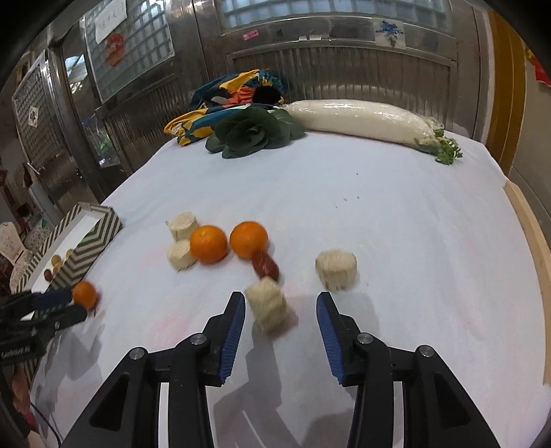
The red date is roughly 1.6 cm across.
From one end to the other, the red date is roughly 2.6 cm.
Measured from the camera, the closer of the colourful cloth and the pale cut chunk is the pale cut chunk.
Measured from the camera, the closer of the white radish and the red date is the red date.
